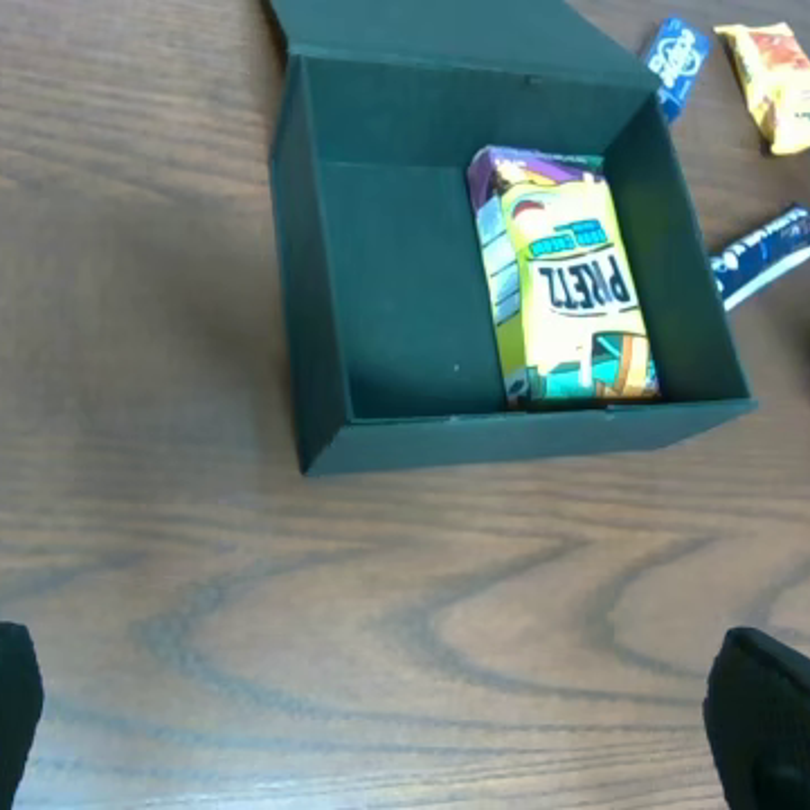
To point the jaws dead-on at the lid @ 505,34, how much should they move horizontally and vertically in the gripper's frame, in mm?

right 74 / up 80

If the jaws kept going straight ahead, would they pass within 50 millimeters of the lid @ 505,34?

no

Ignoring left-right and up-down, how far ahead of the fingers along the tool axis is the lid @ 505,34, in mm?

371

